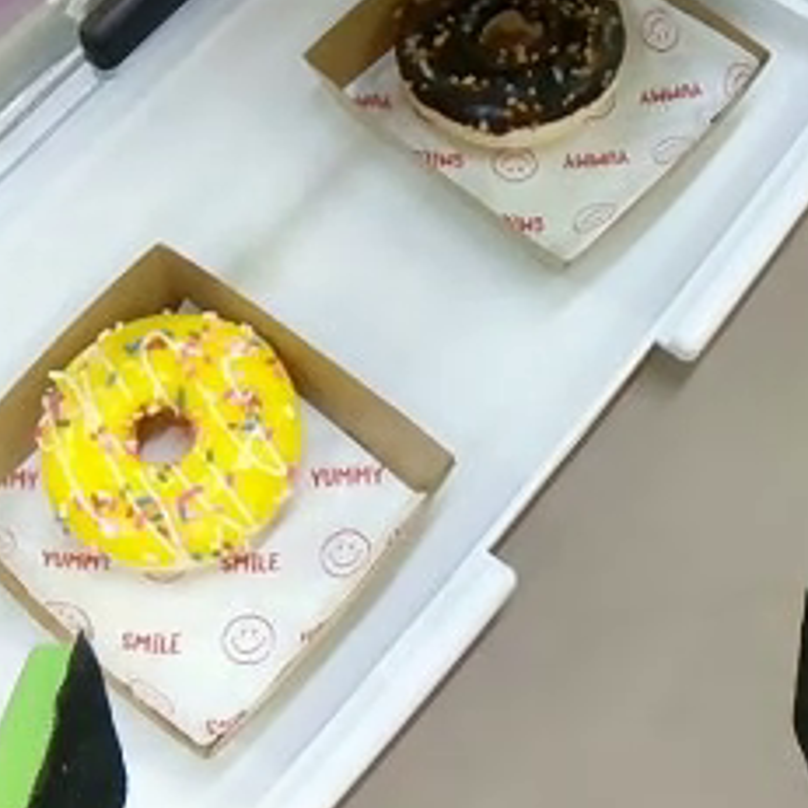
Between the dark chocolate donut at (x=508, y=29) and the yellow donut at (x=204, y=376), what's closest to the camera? The yellow donut
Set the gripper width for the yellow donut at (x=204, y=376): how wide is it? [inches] Roughly 3.5 in
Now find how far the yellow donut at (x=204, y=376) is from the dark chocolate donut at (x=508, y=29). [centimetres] Roughly 18.8 cm
